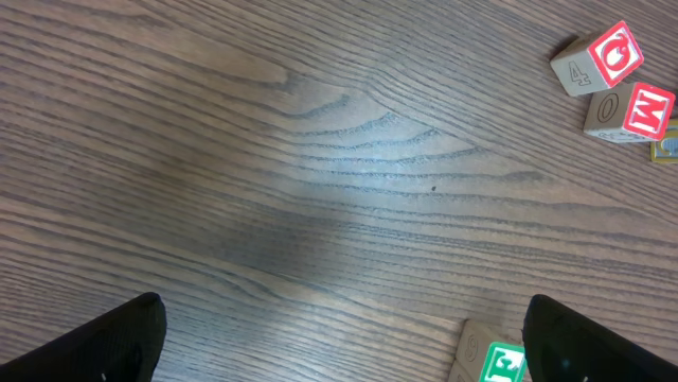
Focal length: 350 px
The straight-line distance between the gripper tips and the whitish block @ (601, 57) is 22 cm.
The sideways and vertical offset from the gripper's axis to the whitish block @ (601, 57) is 16 cm to the right and 5 cm up.
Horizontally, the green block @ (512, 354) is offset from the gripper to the right.
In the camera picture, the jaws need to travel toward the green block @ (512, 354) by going down.
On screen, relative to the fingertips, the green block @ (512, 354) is lower.
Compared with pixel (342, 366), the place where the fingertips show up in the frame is higher.
